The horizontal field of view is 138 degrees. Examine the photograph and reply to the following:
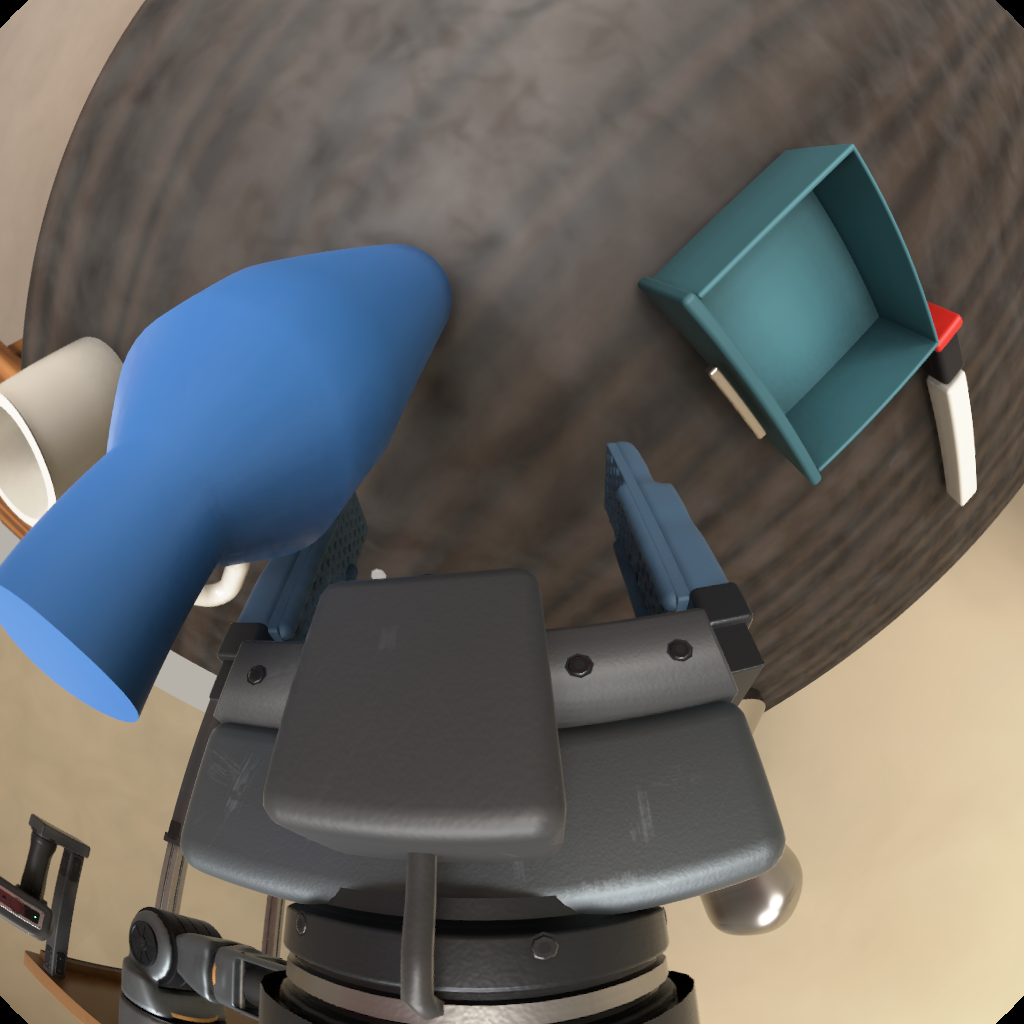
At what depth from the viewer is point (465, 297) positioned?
205 millimetres

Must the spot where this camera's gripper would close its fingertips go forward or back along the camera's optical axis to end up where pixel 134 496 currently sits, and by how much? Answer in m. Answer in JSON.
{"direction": "back", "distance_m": 0.120}

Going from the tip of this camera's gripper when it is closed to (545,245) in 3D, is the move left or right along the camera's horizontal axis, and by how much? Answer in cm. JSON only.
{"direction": "right", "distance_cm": 3.0}

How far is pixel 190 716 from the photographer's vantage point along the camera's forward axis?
205.3 cm

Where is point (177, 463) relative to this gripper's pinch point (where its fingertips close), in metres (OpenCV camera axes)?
(-0.034, 0.002, -0.112)

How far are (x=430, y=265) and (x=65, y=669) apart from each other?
0.640 feet

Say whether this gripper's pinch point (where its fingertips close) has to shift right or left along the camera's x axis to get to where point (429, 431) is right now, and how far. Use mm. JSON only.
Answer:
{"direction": "left", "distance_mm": 38}

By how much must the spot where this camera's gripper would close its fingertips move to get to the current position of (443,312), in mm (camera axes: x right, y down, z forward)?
(-18, -79, 14)

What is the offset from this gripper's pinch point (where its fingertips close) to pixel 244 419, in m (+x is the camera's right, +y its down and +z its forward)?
(-0.027, -0.004, -0.105)

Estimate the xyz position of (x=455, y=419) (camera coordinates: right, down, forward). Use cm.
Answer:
(-3.4, -5.5, 24.8)

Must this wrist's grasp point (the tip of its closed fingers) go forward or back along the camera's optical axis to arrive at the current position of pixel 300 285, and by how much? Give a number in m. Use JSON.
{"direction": "back", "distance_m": 0.091}

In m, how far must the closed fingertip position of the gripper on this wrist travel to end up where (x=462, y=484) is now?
0.12

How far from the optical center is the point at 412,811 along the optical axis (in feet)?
0.10

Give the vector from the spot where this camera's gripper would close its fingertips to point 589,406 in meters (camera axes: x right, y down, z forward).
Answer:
(0.059, -0.054, 0.089)

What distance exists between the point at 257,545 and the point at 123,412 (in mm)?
33

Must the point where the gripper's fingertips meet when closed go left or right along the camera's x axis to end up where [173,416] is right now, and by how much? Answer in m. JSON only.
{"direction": "left", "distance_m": 0.036}

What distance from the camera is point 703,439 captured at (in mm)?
262

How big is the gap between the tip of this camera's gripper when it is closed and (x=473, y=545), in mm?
155

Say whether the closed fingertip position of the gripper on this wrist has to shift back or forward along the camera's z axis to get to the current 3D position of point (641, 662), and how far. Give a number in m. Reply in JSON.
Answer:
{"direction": "back", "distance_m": 0.092}
